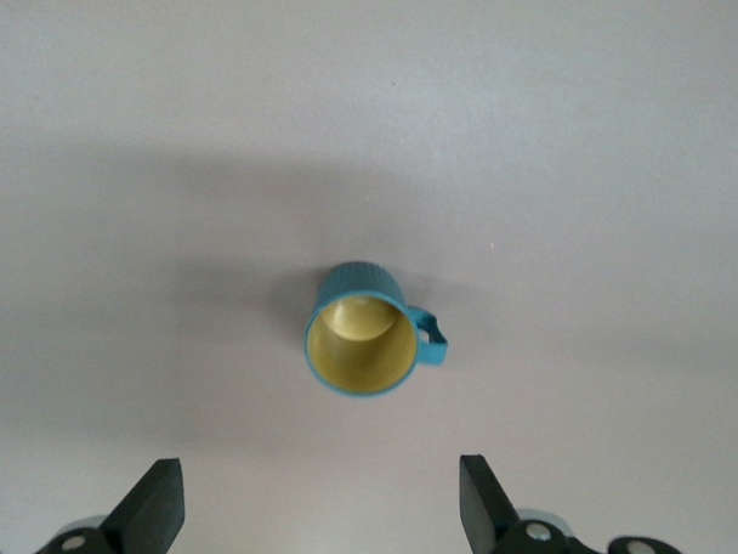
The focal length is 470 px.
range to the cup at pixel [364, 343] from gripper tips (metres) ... 0.253
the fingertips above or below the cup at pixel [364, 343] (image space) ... below
